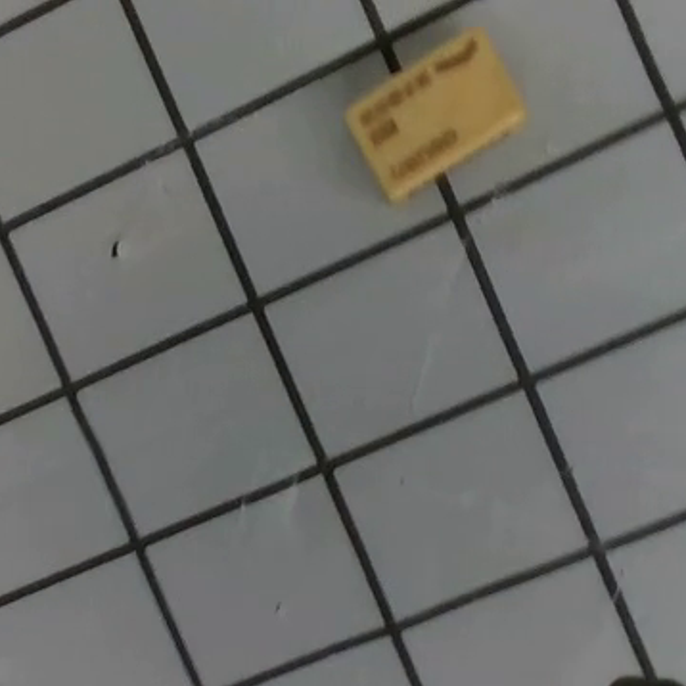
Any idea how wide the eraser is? That'd be about 1.0 inches.
